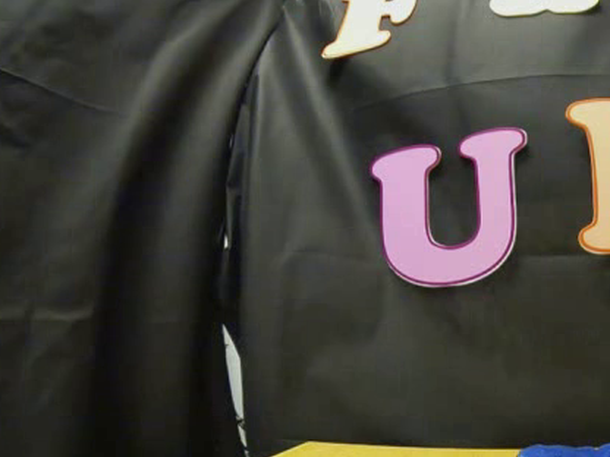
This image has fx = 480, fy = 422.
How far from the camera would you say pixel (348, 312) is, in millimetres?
786 millimetres
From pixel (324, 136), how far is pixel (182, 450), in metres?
0.693 metres
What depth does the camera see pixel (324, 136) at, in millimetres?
912 millimetres
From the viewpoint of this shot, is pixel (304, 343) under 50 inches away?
yes
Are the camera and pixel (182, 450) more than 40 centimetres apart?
yes
